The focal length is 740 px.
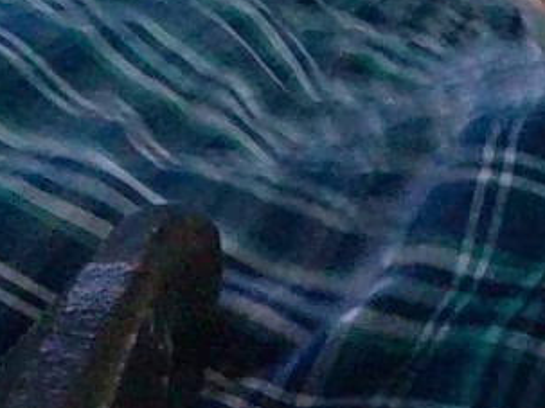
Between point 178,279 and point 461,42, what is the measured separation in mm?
137

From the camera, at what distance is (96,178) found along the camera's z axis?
123 millimetres

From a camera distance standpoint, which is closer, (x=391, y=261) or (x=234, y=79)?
(x=391, y=261)

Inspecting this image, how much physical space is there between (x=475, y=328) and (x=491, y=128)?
2.8cm

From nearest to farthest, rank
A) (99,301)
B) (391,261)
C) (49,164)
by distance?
(99,301)
(391,261)
(49,164)

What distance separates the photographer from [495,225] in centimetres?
9.4

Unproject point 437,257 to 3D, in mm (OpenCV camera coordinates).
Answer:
(22, 7, 95)

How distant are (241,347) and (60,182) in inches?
1.56

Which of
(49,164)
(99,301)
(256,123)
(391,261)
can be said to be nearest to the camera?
(99,301)

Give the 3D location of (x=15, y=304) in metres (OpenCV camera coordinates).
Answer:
(-0.035, 0.014, 0.105)

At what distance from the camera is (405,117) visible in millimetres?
138

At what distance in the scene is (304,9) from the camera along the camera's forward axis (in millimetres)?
202

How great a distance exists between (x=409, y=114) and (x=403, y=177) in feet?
0.081

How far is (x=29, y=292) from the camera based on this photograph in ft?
0.349

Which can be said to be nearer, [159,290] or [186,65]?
[159,290]

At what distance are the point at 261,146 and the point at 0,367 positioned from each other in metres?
0.086

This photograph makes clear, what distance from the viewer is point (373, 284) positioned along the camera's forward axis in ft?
0.330

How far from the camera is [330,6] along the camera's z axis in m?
0.210

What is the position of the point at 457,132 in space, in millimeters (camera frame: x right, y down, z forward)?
(28, -11, 110)

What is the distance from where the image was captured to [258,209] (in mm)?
125

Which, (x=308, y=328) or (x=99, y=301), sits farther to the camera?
(x=308, y=328)

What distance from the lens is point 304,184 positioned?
0.422 ft

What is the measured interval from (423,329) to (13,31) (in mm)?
97
